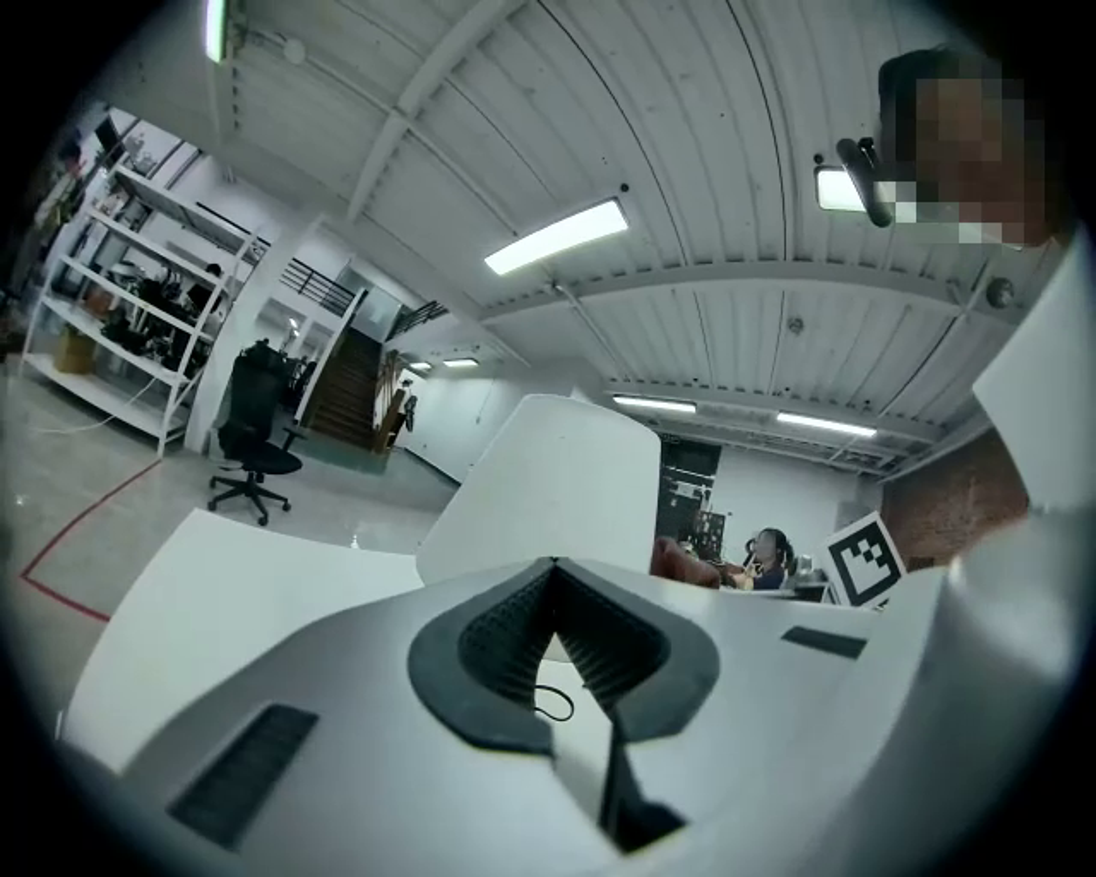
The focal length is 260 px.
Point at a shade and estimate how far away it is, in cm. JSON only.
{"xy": [559, 482], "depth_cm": 17.6}
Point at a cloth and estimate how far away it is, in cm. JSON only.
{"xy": [687, 560], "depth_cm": 20.2}
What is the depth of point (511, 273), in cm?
246.1
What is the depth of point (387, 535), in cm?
212.4
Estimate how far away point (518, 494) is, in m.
0.176
